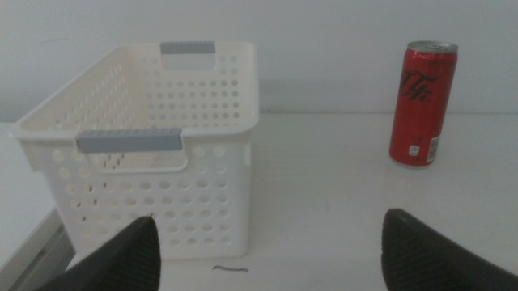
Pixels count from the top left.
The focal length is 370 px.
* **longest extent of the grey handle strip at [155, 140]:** 7.2 cm
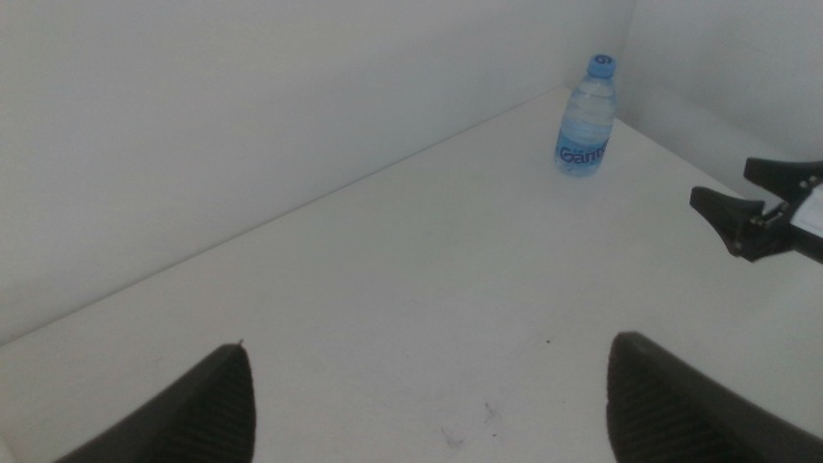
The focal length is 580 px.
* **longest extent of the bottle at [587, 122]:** 16.4 cm
